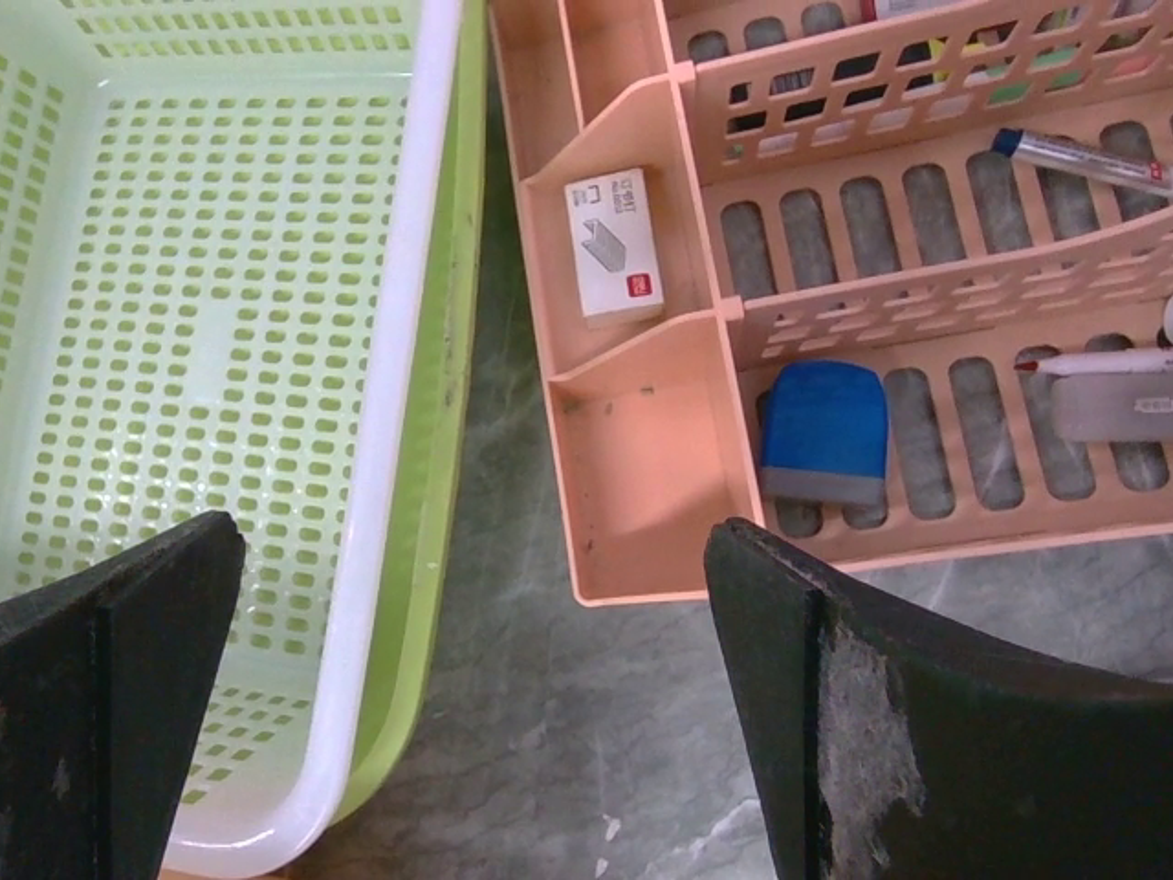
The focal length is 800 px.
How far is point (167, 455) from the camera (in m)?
0.367
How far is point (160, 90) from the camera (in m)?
0.396
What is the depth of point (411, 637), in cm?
24.5
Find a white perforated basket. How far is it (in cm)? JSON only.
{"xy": [74, 340], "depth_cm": 38.4}
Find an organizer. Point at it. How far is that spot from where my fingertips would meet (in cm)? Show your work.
Where the fingertips would meet: at (471, 536), depth ~ 14.9 cm
Organizer: at (867, 246), depth ~ 31.9 cm
Ahead = object depth - fingertip depth = 31.9 - 14.9 = 17.0 cm
Right of the fingertips ~ 15.3 cm
Down from the fingertips ~ -9.5 cm
Straight-line distance = sqrt(ahead**2 + right**2 + down**2) = sqrt(17.0**2 + 15.3**2 + (-9.5)**2) = 24.8 cm
